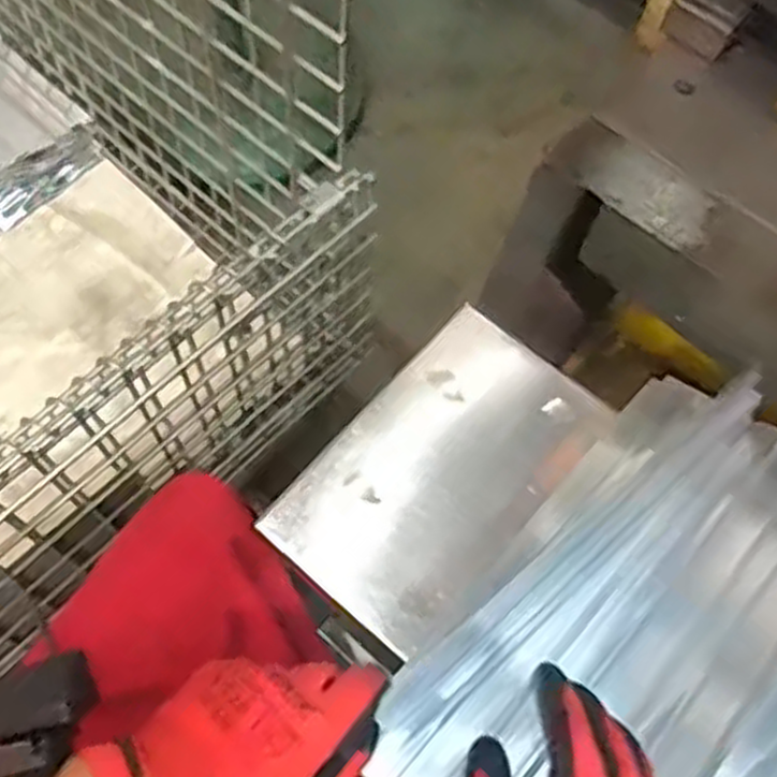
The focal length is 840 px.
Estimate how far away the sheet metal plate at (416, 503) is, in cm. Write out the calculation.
Edge pixels: (556, 368), (333, 602)
Real size ≈ 22.2 cm
Size in the image = √((556 − 333)² + (602 − 368)²) = 323 px
Depth = focal length × real size ÷ size in the image = 840 × 22.2 ÷ 323 = 57.7 cm
